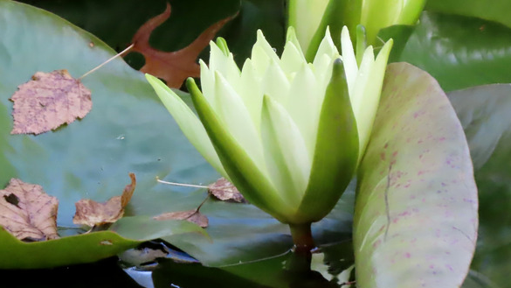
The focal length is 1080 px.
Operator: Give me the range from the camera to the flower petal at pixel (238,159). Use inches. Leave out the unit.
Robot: 14.7
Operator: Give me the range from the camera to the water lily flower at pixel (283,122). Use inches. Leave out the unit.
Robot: 14.3
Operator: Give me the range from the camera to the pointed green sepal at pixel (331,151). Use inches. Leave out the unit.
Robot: 14.6
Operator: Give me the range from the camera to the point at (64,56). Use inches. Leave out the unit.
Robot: 18.4
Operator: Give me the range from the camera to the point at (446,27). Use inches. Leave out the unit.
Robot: 20.2
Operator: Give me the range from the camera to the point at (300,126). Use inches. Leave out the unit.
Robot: 14.7
